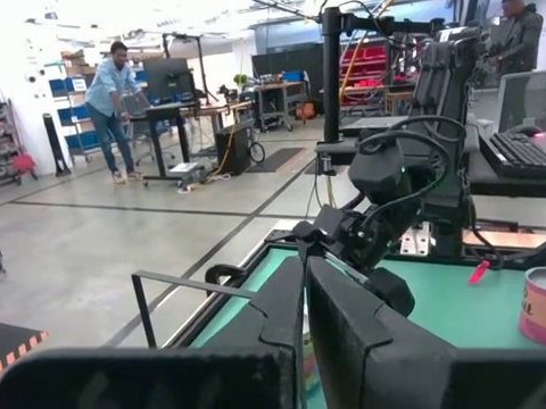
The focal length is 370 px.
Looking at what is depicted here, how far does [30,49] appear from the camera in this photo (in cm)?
520.9

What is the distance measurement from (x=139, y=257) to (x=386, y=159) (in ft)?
8.973

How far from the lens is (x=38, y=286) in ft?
8.390

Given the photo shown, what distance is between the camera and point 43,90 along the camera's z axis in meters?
5.299

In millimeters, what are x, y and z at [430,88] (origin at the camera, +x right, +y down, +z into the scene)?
(231, -171, 542)

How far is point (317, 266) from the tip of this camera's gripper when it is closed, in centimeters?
1.3

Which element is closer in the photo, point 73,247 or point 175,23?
point 73,247

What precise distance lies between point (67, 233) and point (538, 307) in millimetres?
3762

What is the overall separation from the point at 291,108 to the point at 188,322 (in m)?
5.738

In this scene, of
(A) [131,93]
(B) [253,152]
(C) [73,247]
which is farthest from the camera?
(B) [253,152]

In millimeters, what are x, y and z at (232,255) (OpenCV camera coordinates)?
(-302, 378, 2750)

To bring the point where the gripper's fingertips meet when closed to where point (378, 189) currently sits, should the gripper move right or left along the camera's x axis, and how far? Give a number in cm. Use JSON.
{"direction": "right", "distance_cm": 11.2}

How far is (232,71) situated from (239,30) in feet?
1.982

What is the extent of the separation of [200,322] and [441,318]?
37.7 cm

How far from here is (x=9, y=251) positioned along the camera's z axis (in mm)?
3186

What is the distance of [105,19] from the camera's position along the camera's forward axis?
18.080 feet

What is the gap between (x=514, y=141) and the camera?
1191 millimetres

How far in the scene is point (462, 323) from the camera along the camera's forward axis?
1.784 ft

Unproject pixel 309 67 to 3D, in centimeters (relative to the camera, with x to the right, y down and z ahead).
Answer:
(58.0, -215.7, 581.6)

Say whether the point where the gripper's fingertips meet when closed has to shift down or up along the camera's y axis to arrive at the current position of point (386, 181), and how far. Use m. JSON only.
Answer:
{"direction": "up", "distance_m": 0.047}

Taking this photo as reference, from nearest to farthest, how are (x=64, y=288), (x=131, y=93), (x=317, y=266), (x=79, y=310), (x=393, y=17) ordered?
1. (x=317, y=266)
2. (x=393, y=17)
3. (x=79, y=310)
4. (x=64, y=288)
5. (x=131, y=93)

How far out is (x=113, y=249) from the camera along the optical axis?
3037mm

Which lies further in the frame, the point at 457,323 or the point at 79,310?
the point at 79,310

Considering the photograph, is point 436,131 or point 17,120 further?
point 17,120

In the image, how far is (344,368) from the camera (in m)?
0.068

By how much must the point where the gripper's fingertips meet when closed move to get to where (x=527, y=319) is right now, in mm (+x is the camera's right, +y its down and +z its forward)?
(339, 138, 391)

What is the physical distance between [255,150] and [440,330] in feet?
15.669
